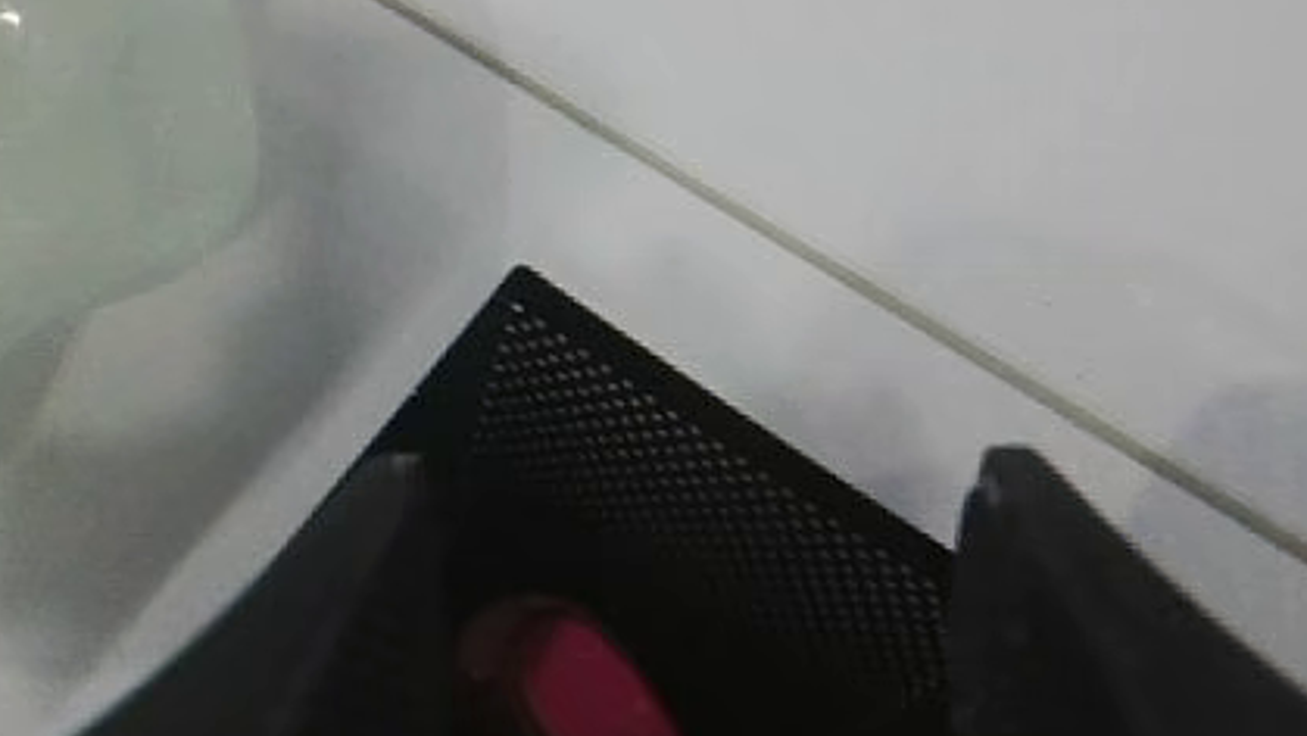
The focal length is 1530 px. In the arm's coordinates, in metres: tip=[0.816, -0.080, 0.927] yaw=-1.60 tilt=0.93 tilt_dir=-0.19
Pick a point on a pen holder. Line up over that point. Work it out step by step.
Pen holder: at (765, 562)
Spot straight below the gripper: (520, 714)
Offset right in the picture: about 0.024 m
Offset up in the picture: about 0.012 m
Picture right, in the arm's axes = (cos(yaw), sin(yaw)) = (cos(-1.60), sin(-1.60)) = (-0.029, -1.000)
Picture up, in the arm's axes = (-sin(yaw), cos(yaw)) = (1.000, -0.029)
Move = offset right * picture right + offset up * picture up = 0.024 * (-0.029, -1.000) + 0.012 * (1.000, -0.029) = (0.011, -0.024) m
Goal = tip + move = (0.816, -0.080) + (0.011, -0.024) = (0.827, -0.104) m
Length of the move = sqrt(0.011^2 + (-0.024)^2) = 0.026 m
Lined up before the move (within 0.02 m)? 0.026 >= 0.02, so no
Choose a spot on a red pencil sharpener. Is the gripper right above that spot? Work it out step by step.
Red pencil sharpener: at (581, 725)
Spot straight below the gripper: (520, 714)
Offset right in the picture: about 0.008 m
Offset up in the picture: about -0.001 m
Picture right, in the arm's axes = (cos(yaw), sin(yaw)) = (cos(-1.60), sin(-1.60)) = (-0.029, -1.000)
Picture up, in the arm's axes = (-sin(yaw), cos(yaw)) = (1.000, -0.029)
Move = offset right * picture right + offset up * picture up = 0.008 * (-0.029, -1.000) + (-0.001) * (1.000, -0.029) = (-0.001, -0.008) m
Goal = tip + move = (0.816, -0.080) + (-0.001, -0.008) = (0.815, -0.088) m
Length of the move = sqrt((-0.001)^2 + (-0.008)^2) = 0.008 m
Lined up (within 0.02 m)? 0.008 < 0.02, so yes
